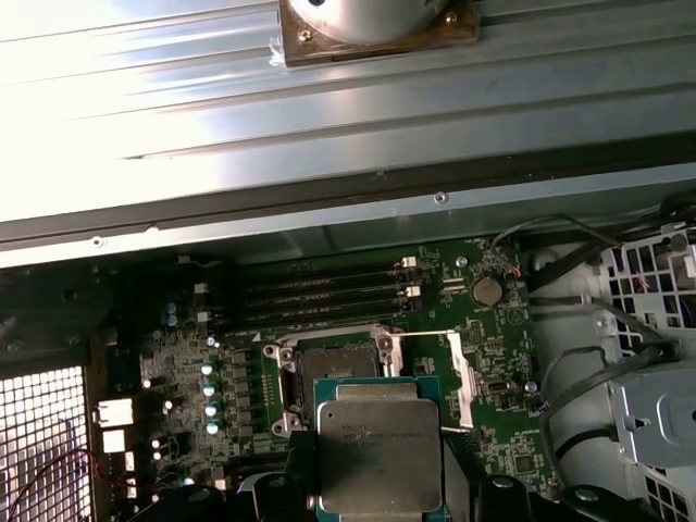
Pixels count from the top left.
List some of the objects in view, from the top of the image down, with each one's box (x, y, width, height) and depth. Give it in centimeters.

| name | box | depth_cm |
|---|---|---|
| black cable | [489, 213, 132, 57] | 30.0 |
| green motherboard | [141, 239, 415, 257] | 31.2 |
| black cable | [530, 297, 131, 44] | 28.1 |
| black cable | [539, 341, 127, 146] | 23.5 |
| black cable | [556, 426, 63, 35] | 30.3 |

